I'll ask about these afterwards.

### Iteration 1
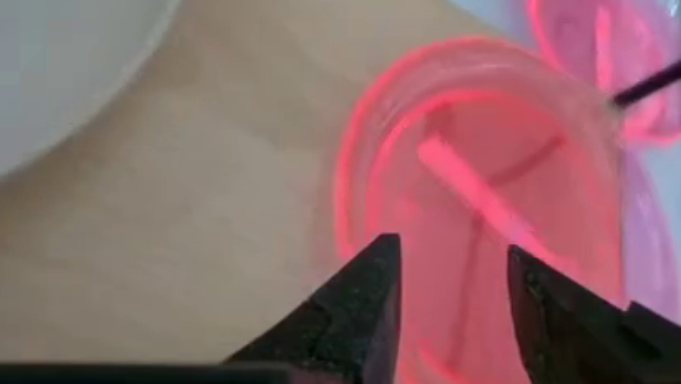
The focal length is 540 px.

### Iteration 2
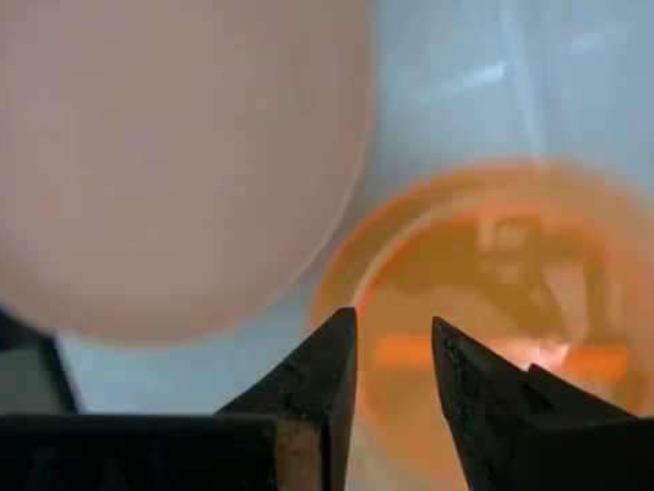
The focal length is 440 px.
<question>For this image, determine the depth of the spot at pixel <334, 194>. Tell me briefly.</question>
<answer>The depth is 16.9cm.</answer>
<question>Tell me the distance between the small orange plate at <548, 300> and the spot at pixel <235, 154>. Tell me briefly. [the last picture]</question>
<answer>Approximately 13.8cm.</answer>
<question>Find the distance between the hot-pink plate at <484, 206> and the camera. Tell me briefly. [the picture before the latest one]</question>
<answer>It's 20.1cm away.</answer>
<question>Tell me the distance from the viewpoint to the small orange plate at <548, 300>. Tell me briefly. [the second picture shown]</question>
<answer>The small orange plate at <548, 300> sits about 17.2cm away.</answer>
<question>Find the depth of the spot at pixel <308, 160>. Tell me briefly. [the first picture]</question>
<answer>I'd say 18.1cm.</answer>
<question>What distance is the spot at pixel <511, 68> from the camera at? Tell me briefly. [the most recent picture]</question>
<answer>Approximately 16.5cm.</answer>
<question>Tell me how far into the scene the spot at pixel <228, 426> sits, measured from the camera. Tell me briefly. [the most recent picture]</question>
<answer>Maybe 3.6cm.</answer>
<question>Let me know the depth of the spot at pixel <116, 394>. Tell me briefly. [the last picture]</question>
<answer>21.6cm or so.</answer>
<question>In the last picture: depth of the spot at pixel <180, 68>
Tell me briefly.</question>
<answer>18.3cm from the camera.</answer>
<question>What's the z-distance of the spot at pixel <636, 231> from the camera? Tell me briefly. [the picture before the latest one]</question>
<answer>Roughly 22.1cm.</answer>
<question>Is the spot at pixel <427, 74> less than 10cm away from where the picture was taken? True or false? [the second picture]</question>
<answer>false</answer>
